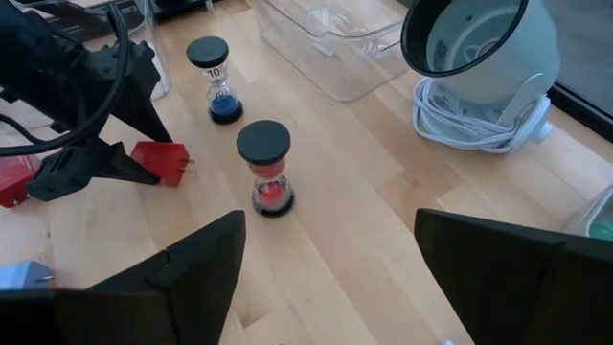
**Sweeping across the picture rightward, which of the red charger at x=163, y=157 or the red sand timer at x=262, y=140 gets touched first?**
The red charger

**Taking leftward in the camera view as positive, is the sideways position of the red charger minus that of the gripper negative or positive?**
Positive

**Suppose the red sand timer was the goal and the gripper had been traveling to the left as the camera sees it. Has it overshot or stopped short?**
Stopped short

